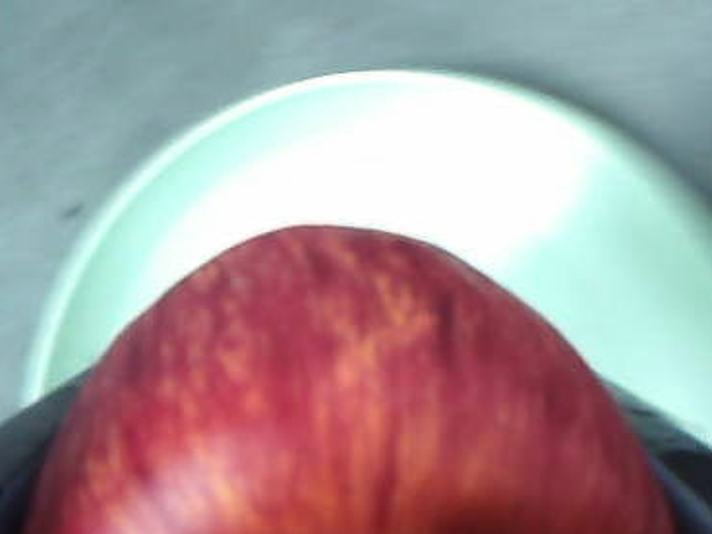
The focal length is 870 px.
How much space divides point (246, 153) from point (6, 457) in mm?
153

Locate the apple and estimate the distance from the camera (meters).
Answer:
[355, 500], 0.080 meters

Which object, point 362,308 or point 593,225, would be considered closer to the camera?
point 362,308

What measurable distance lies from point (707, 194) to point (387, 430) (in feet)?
0.65

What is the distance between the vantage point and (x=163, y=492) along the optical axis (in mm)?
81

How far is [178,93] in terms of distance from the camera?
0.27 m

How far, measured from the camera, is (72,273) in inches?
9.56

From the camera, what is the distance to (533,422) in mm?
85

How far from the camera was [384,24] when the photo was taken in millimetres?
266

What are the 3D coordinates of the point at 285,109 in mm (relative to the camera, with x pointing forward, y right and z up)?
(241, -20, 44)

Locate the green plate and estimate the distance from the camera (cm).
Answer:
[478,198], 25.0 cm

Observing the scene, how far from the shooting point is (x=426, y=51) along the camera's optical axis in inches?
10.39

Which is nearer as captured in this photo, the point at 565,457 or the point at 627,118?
the point at 565,457

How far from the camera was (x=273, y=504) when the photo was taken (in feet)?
0.26

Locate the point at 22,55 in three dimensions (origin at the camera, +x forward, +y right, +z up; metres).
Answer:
(0.282, -0.110, 0.070)

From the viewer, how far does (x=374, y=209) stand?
0.26 meters

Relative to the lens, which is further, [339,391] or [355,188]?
[355,188]

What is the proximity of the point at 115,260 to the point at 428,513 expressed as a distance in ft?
0.60

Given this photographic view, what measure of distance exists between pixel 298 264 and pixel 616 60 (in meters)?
0.19
